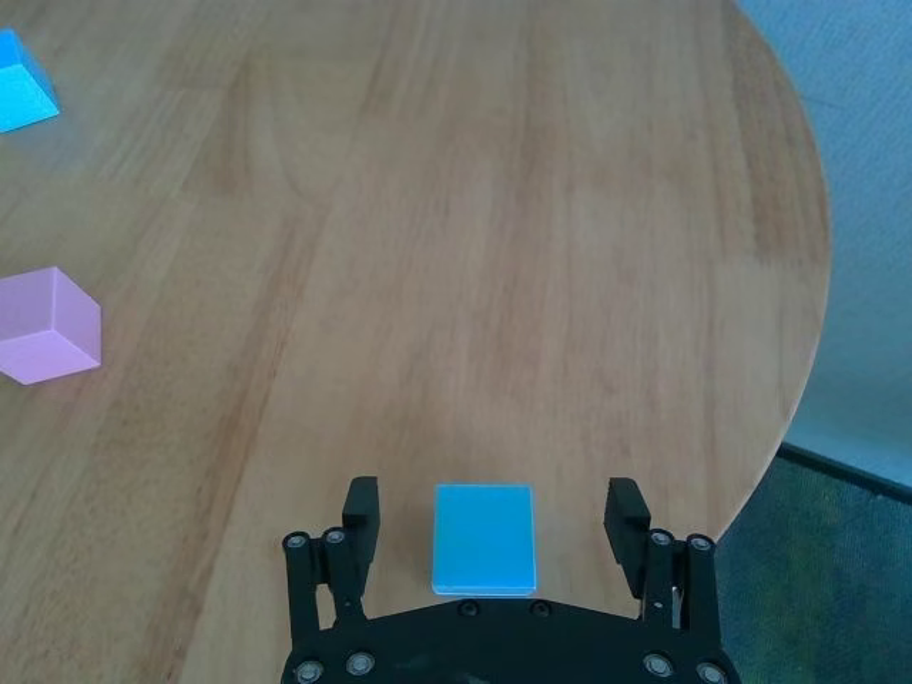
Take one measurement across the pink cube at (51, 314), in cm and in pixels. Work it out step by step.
True span ≈ 4.4 cm
Opposite edges: (51, 268), (51, 378)
Span in pixels = 378 - 268 = 110 px
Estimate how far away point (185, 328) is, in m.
0.24
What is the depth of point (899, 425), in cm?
78.9
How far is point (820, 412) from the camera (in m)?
0.84
